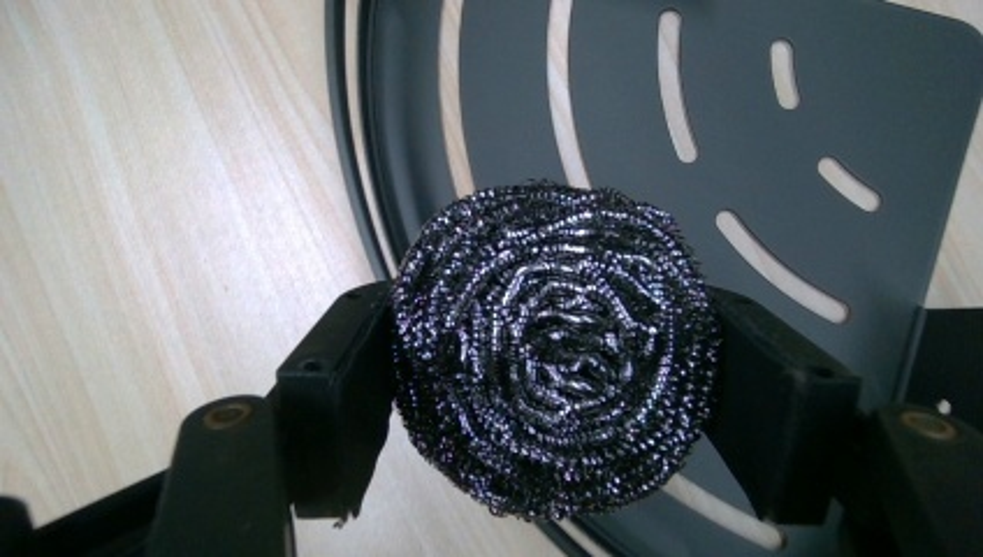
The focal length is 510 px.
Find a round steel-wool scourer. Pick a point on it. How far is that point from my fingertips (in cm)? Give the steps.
Where the fingertips would meet: at (530, 307), depth ≈ 11.2 cm
Round steel-wool scourer: at (557, 330), depth ≈ 7.9 cm
Forward = object depth − fingertip depth = 7.9 − 11.2 = -3.3 cm
Right of the fingertips ≈ 0.2 cm
Down from the fingertips ≈ 0.2 cm
Straight-line distance = √(forward² + right² + down²) = √((-3.3)² + 0.2² + 0.2²) = 3.3 cm
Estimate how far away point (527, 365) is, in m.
0.08
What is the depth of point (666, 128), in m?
0.18
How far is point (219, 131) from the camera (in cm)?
19.1
